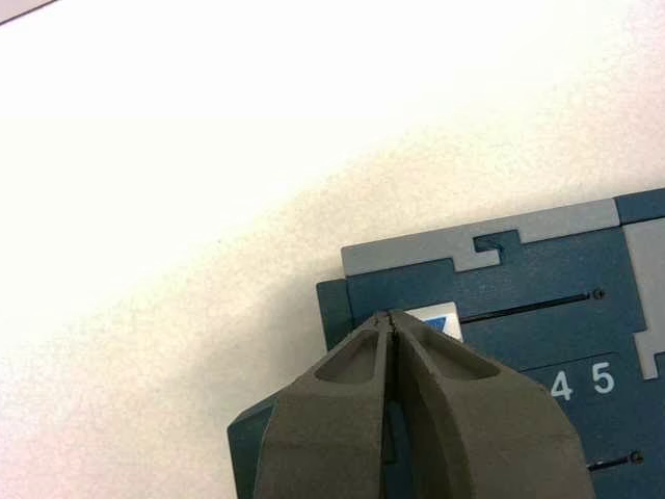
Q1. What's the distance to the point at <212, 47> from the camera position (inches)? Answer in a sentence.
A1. From where the picture was taken, the point at <212, 47> is about 10.2 inches away.

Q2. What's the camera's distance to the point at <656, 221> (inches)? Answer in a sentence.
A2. The camera is separated from the point at <656, 221> by 6.0 inches.

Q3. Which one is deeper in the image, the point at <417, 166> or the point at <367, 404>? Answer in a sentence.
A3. Between the point at <417, 166> and the point at <367, 404>, the one that lies farther from the camera is the point at <417, 166>.

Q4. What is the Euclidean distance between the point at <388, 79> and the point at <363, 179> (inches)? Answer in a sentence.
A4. Between the point at <388, 79> and the point at <363, 179>, the distance is 2.3 inches.

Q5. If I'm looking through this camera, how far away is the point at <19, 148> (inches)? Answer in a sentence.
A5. From the viewpoint of this photo, the point at <19, 148> is 10.0 inches away.

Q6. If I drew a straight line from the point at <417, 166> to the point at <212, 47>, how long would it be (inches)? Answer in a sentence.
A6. A string stretched from the point at <417, 166> to the point at <212, 47> would measure 5.3 inches.

